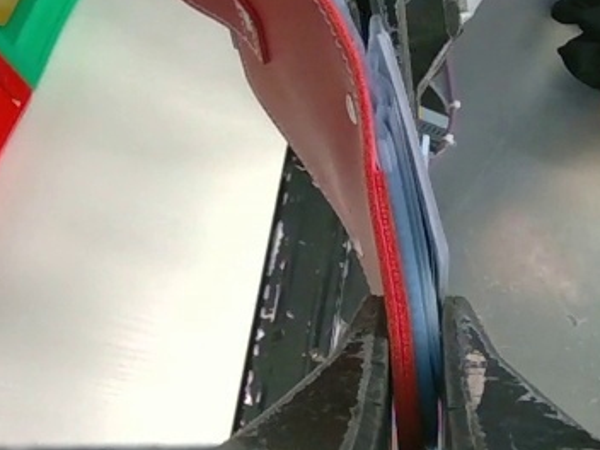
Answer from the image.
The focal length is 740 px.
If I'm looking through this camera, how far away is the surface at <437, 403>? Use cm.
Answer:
12.0
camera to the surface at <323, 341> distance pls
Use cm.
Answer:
57.8
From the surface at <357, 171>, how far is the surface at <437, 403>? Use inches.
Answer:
2.0
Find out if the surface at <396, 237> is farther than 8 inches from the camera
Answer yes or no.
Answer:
no
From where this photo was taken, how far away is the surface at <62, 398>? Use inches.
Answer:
19.8
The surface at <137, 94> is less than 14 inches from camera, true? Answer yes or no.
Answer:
no
